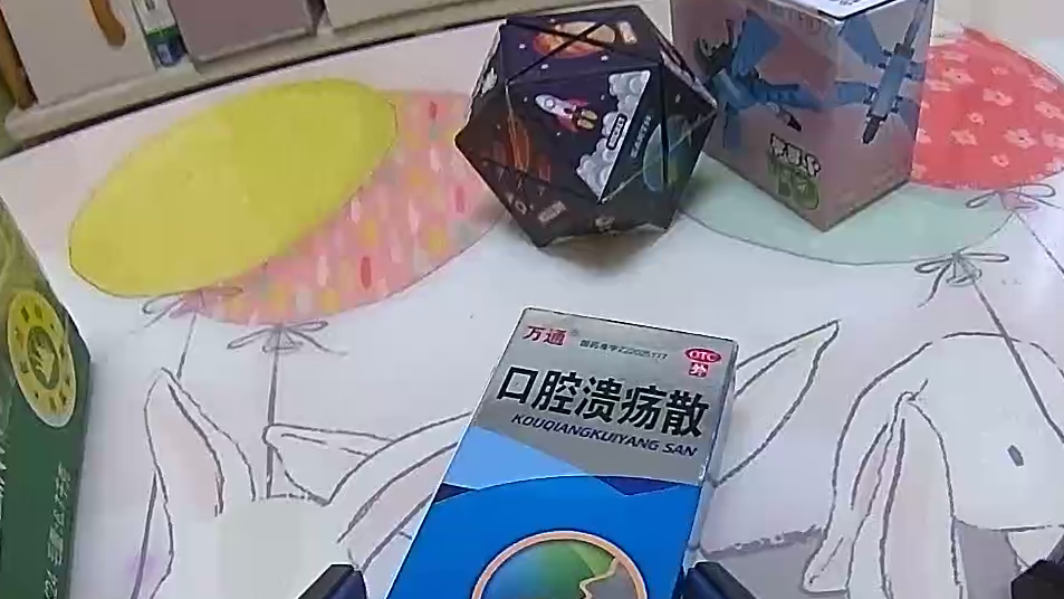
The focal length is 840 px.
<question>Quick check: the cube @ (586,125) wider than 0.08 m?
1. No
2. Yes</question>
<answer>1.</answer>
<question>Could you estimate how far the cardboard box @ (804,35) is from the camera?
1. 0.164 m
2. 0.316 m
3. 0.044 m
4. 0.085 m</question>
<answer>1.</answer>
